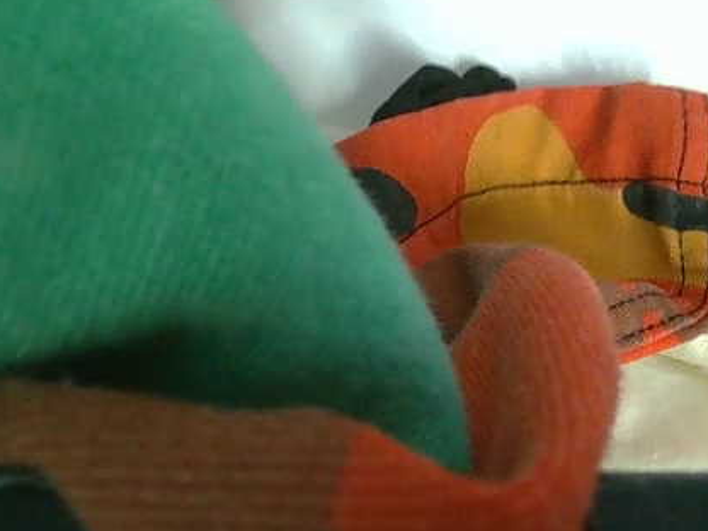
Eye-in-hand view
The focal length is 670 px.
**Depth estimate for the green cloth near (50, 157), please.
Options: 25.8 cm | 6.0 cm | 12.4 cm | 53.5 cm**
6.0 cm

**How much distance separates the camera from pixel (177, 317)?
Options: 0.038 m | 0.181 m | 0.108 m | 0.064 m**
0.064 m

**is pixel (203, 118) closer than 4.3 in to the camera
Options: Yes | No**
Yes

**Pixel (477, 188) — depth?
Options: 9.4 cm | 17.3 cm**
17.3 cm

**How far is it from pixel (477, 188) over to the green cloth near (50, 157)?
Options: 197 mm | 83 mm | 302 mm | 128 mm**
128 mm

